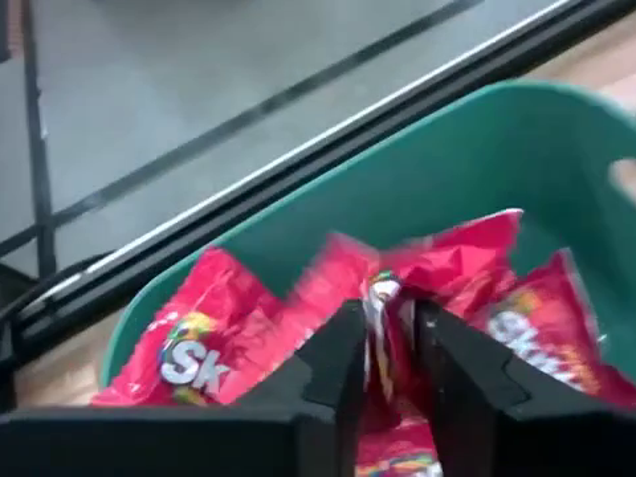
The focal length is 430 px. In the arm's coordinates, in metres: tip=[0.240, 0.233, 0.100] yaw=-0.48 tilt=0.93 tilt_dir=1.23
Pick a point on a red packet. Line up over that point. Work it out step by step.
Red packet: at (379, 294)
Going straight down, the gripper lands at: (390, 317)
Offset right in the picture: about -0.001 m
Offset up in the picture: about 0.000 m
Picture right, in the arm's axes = (cos(yaw), sin(yaw)) = (cos(-0.48), sin(-0.48)) = (0.887, -0.462)
Picture up, in the arm's axes = (-sin(yaw), cos(yaw)) = (0.462, 0.887)
Move = offset right * picture right + offset up * picture up = -0.001 * (0.887, -0.462) + 0.000 * (0.462, 0.887) = (-0.001, 0.000) m
Goal = tip + move = (0.240, 0.233) + (-0.001, 0.000) = (0.239, 0.233) m
Length of the move = sqrt((-0.001)^2 + 0.000^2) = 0.001 m
Lined up before moving (within 0.02 m)? 0.001 < 0.02, so yes
